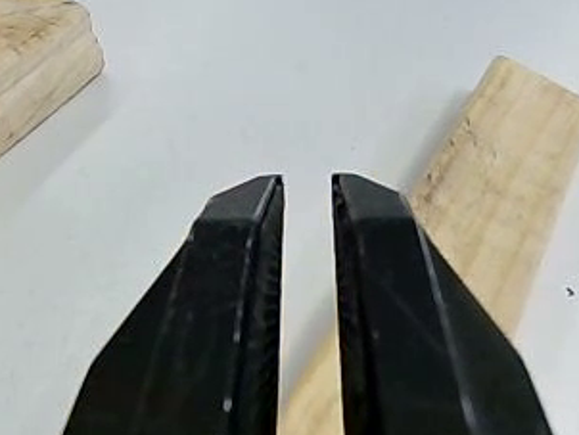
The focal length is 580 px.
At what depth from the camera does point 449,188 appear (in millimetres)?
158

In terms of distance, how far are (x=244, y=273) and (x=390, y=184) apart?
120mm

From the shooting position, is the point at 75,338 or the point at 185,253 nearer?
the point at 185,253

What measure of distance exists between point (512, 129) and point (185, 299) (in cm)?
13.3

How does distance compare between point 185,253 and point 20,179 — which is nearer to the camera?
point 185,253

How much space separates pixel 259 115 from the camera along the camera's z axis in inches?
7.65

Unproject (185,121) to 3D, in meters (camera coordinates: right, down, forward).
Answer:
(-0.034, -0.032, 0.191)

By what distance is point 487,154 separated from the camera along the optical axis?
0.537 feet

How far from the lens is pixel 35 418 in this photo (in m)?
0.140

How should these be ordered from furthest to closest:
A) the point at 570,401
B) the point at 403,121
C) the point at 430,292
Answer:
the point at 403,121 > the point at 570,401 > the point at 430,292

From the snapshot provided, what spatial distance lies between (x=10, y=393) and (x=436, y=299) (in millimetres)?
115

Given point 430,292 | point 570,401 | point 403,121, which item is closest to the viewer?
point 430,292

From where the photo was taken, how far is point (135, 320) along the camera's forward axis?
0.068 meters

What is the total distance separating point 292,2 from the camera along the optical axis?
22.9 cm

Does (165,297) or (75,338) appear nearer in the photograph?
(165,297)

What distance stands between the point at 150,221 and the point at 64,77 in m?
0.055

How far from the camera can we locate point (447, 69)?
213mm

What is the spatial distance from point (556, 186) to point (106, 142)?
0.135 meters

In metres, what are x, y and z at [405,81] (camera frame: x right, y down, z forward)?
(0.043, -0.050, 0.208)

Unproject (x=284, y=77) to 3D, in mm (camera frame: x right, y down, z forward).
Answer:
(-2, -50, 205)

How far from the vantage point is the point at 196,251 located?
0.073 meters

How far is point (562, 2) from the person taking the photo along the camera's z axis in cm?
24.2

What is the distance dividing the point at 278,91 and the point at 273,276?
131 mm
